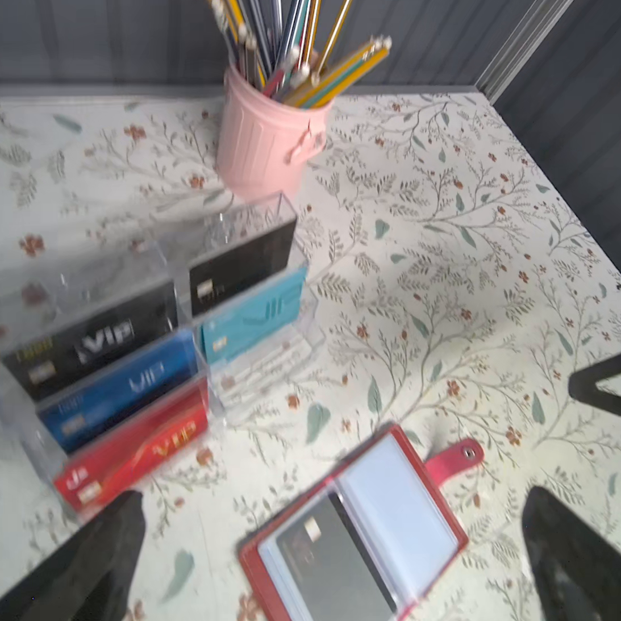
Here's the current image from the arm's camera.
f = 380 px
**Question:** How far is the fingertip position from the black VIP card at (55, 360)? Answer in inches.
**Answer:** 7.0 in

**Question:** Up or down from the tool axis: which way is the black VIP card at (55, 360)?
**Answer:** down

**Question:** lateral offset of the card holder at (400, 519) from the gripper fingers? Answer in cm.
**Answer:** right by 5.7 cm

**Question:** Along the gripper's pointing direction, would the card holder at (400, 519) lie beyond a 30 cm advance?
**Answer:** nope

